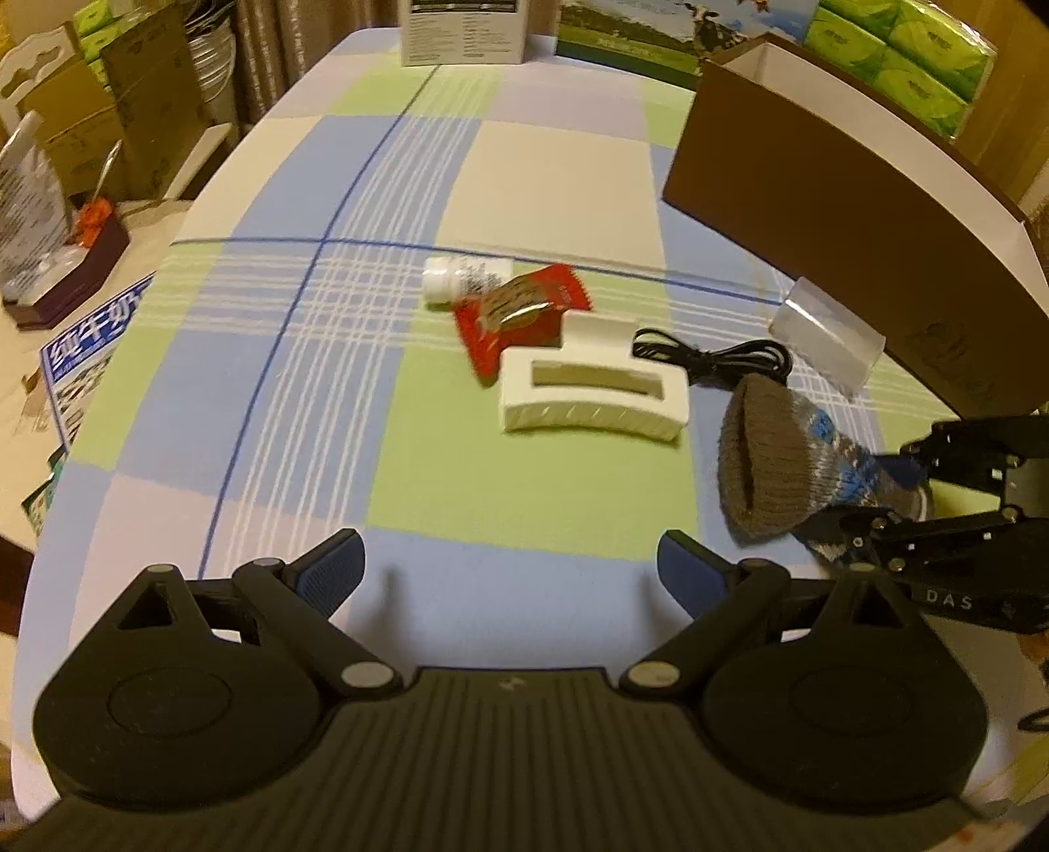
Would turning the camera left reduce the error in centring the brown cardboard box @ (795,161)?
no
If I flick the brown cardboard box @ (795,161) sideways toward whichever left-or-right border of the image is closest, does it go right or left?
right
